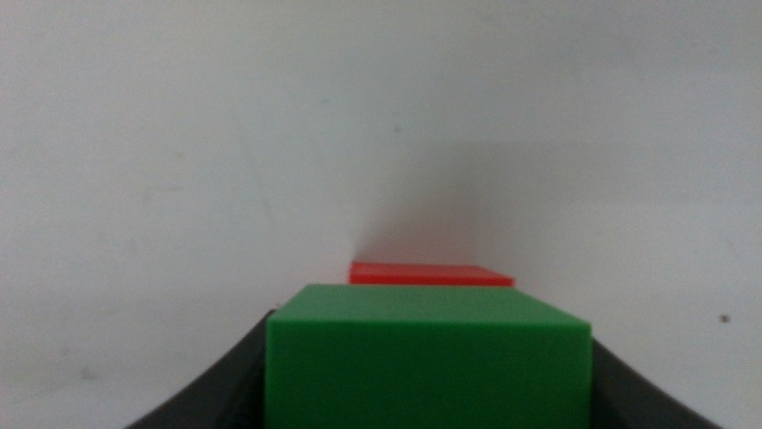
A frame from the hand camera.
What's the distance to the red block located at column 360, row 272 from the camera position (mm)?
190
